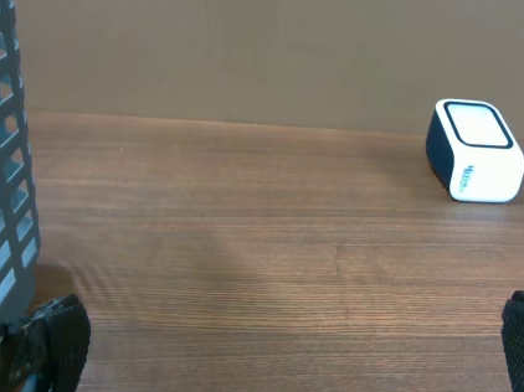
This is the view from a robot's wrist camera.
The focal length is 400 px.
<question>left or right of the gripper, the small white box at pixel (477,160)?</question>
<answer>Right.</answer>
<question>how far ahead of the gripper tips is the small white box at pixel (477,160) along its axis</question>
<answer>Around 35.0 cm.</answer>
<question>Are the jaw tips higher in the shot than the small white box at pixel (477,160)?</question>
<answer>No.</answer>
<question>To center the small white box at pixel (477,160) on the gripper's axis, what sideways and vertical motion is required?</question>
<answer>Right: 20.4 cm, down: 11.7 cm.</answer>
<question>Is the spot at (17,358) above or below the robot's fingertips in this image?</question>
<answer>Below.</answer>
